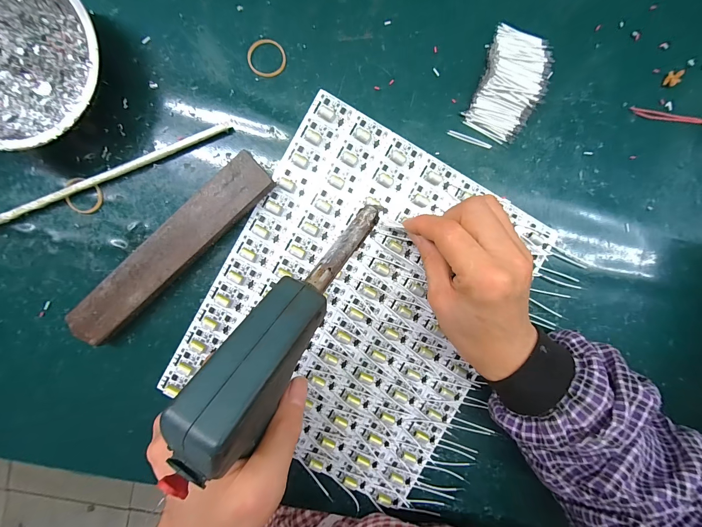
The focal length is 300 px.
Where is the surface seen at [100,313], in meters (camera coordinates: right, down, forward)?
(-0.201, 0.041, 0.238)

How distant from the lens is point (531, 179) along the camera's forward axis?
0.26 m

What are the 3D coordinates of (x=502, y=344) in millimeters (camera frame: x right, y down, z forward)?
(102, 54, 198)

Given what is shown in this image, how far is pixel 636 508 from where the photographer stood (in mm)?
205

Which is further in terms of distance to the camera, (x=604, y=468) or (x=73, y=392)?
(x=73, y=392)

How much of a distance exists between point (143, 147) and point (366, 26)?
0.687 ft

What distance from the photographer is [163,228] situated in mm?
237

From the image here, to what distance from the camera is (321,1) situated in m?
0.24

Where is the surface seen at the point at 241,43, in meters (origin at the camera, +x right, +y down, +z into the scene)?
(-0.090, -0.179, 0.242)

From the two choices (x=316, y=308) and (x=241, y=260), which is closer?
(x=316, y=308)

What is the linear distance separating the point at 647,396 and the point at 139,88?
443 mm

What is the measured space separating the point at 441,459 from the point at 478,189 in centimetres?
24.6

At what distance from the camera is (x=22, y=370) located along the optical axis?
0.850 ft

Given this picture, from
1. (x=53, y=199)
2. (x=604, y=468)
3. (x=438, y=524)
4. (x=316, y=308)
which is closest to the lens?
(x=316, y=308)

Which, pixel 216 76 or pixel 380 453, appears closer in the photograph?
pixel 216 76

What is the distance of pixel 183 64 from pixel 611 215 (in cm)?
39.0

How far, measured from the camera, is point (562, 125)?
0.26 meters

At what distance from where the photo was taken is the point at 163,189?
24.7 cm

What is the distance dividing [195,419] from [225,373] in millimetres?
18

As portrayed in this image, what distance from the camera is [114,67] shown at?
238 millimetres

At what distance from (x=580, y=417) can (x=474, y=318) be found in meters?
0.10

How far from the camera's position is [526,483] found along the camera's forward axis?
0.903ft

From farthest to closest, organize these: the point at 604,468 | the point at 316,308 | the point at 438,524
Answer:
the point at 438,524 → the point at 604,468 → the point at 316,308
